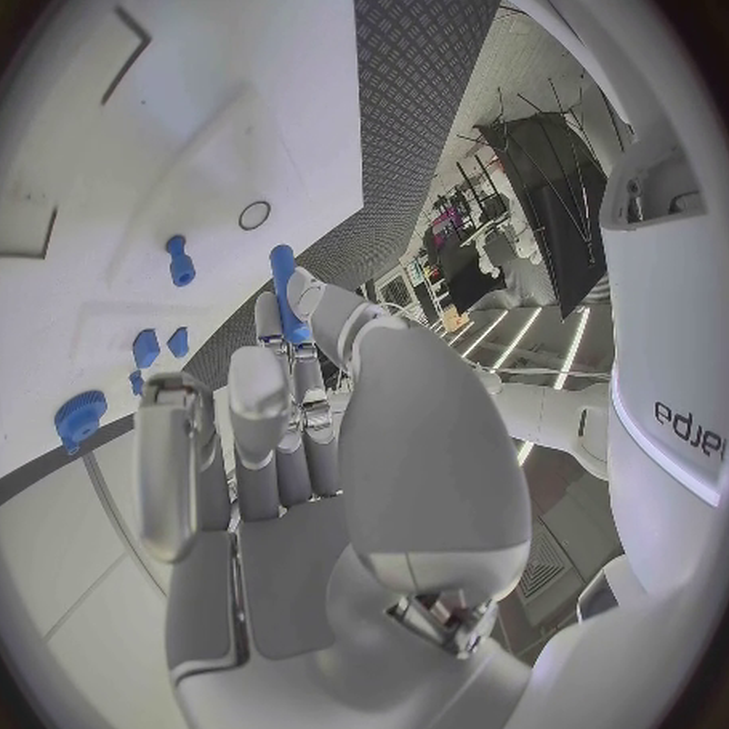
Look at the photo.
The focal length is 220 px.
Q: how far behind the spot at (196, 164), depth-wise, is the spot at (260, 281)? Spell it out.
A: Fourteen centimetres.
Q: how far behind the spot at (217, 311), depth-wise, is the spot at (359, 215)? Spell it out.
A: Four centimetres.
Q: how far behind the spot at (329, 209), depth-wise, is the spot at (391, 231)? Spell it out.
A: Eighteen centimetres.
